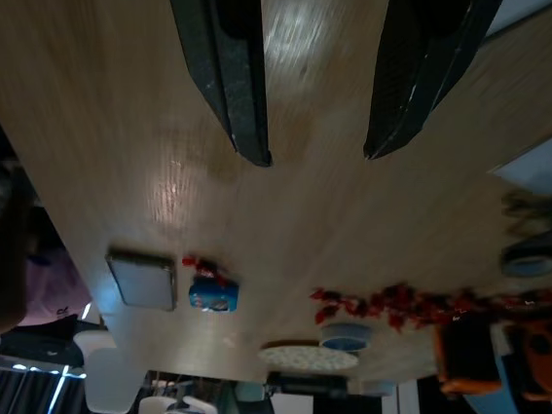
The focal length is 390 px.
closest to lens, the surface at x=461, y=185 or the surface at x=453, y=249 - The surface at x=461, y=185
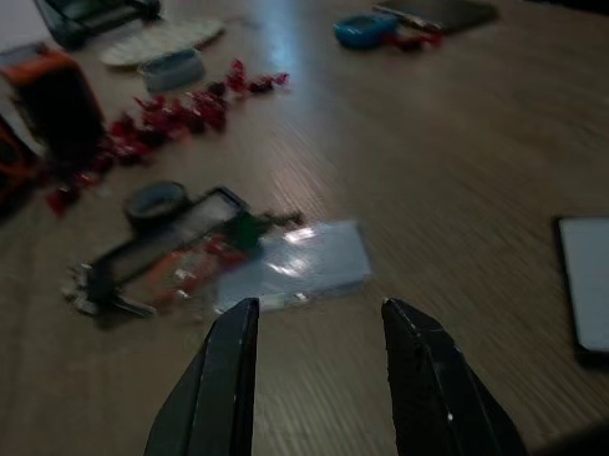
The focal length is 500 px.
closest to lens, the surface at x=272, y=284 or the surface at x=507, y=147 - The surface at x=272, y=284
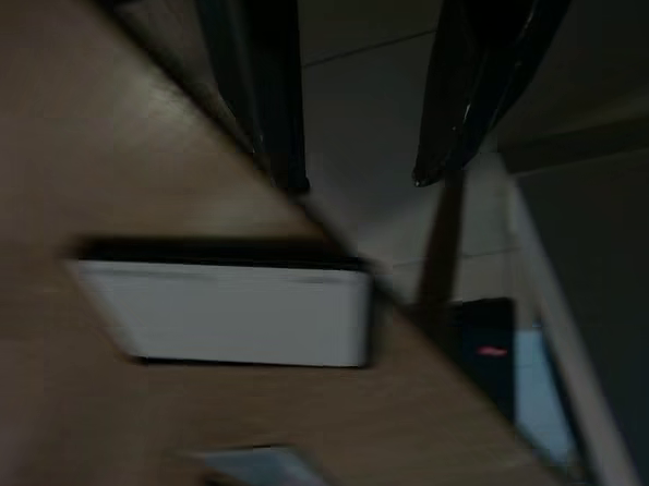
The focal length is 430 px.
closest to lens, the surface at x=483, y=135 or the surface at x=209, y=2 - The surface at x=209, y=2
